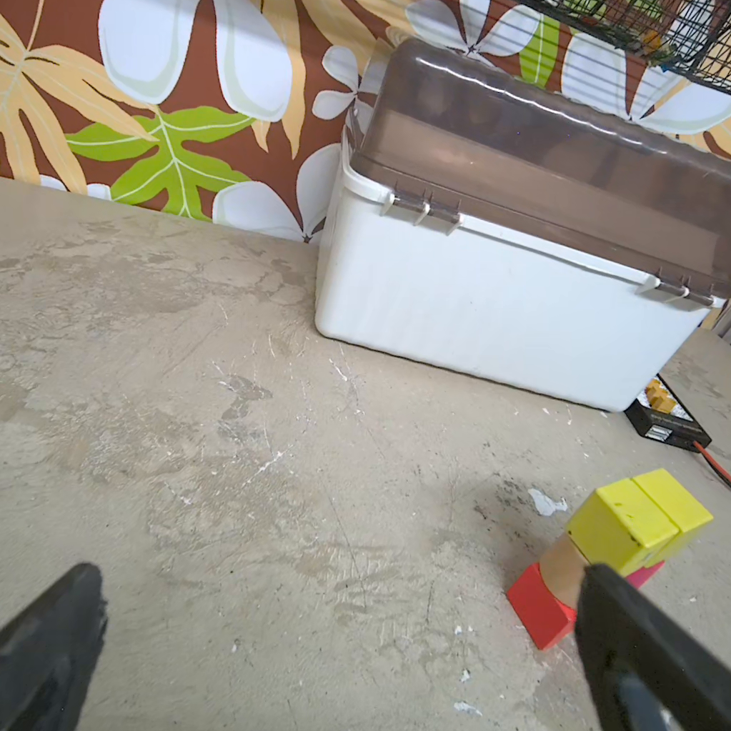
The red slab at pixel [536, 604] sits 21.0 centimeters from the gripper's fingertips.
